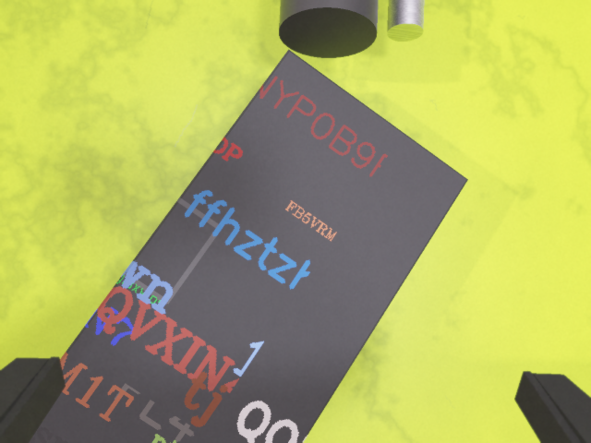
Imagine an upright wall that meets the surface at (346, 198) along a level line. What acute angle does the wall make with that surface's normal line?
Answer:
0 degrees
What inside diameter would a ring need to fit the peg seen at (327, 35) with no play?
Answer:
1 inch
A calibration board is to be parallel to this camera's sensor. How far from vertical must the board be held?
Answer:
81 degrees
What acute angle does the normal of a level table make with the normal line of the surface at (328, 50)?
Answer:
90 degrees
